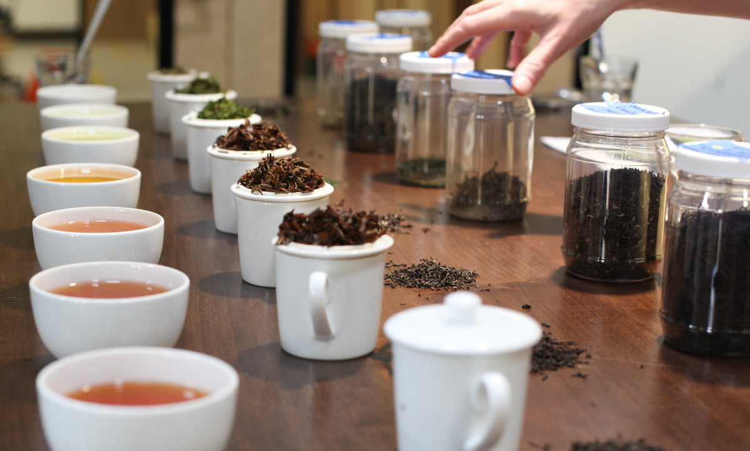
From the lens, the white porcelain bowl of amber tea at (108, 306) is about 71.1 centimetres away.
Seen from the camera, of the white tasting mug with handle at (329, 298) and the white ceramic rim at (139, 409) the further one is the white tasting mug with handle.
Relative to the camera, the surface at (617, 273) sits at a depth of 93.5 centimetres.
